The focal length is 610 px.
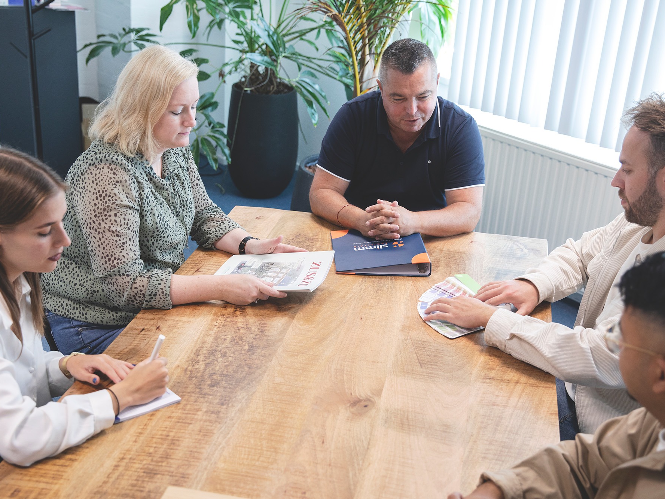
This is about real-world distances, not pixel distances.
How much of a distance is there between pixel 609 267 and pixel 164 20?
2.86 m

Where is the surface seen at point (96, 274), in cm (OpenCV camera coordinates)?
(-59, 6, 152)

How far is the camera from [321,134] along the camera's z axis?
14.5 ft

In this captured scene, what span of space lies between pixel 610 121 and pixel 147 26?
2.83 m

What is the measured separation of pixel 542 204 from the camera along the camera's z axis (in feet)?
9.72

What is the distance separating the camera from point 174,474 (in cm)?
99

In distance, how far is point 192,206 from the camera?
186cm

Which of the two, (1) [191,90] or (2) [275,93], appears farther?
(2) [275,93]

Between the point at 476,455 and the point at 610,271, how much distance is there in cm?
75

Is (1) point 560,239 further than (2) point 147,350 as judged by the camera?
Yes

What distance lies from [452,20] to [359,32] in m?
0.58

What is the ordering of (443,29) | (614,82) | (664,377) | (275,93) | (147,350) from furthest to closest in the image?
1. (275,93)
2. (443,29)
3. (614,82)
4. (147,350)
5. (664,377)

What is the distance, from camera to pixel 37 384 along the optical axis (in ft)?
4.35

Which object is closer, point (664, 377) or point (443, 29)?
point (664, 377)

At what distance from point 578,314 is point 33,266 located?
4.54ft

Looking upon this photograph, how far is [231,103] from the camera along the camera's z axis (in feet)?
12.8

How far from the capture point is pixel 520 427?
3.74 feet

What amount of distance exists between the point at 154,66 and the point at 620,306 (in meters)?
1.30

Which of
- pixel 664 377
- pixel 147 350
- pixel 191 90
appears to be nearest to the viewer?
pixel 664 377

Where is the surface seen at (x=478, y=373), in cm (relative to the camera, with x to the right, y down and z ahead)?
(31, 26, 130)

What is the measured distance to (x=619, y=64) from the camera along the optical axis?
8.56ft

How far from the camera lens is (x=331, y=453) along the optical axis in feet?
3.46

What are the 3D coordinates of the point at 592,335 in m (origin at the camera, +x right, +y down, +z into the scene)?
(0.56, 0.19, 1.31)
